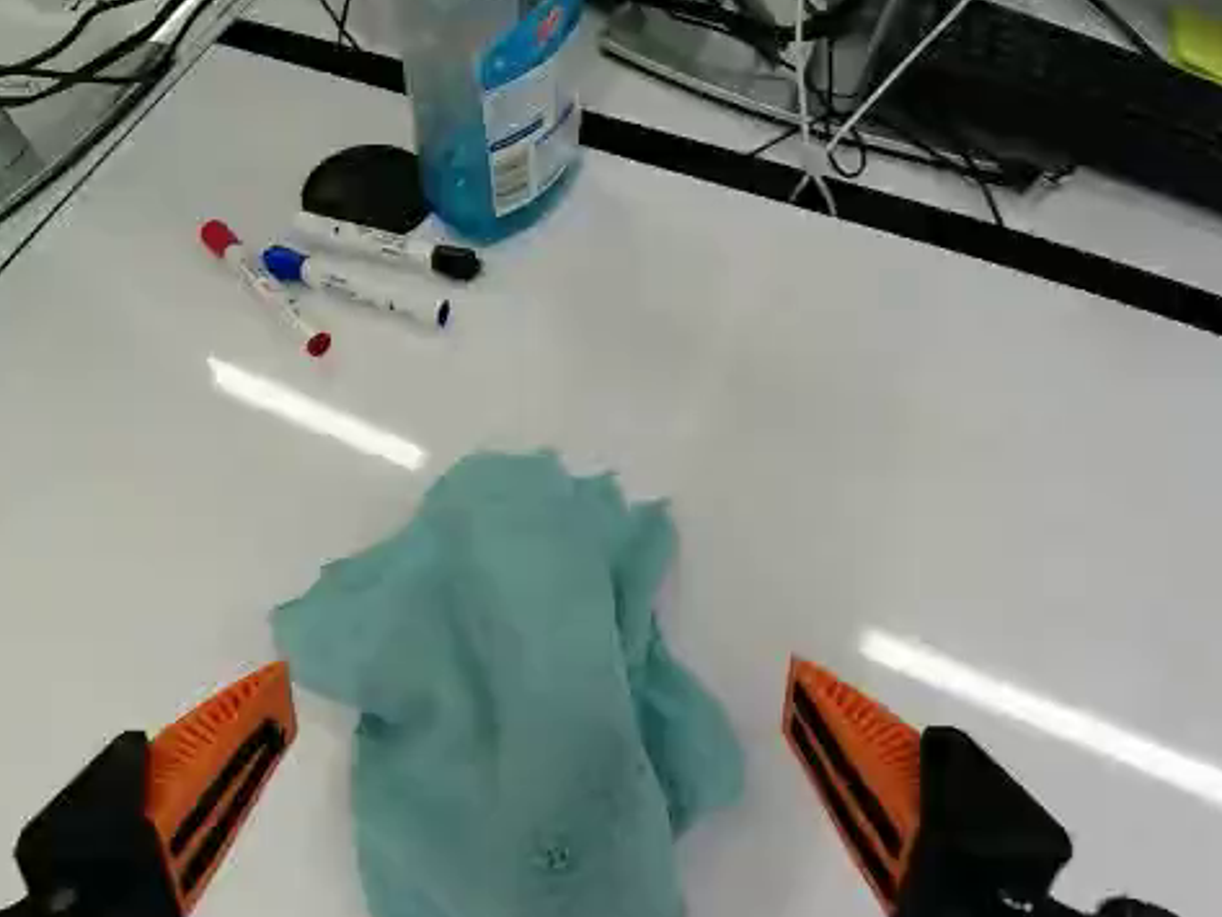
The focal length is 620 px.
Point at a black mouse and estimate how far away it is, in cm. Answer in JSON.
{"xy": [365, 187], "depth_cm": 39.6}
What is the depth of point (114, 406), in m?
0.336
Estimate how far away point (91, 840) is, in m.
0.099
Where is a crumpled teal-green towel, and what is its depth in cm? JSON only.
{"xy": [523, 711], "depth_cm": 22.8}
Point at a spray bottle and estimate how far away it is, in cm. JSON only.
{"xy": [494, 78], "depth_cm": 29.8}
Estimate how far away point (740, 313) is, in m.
0.366
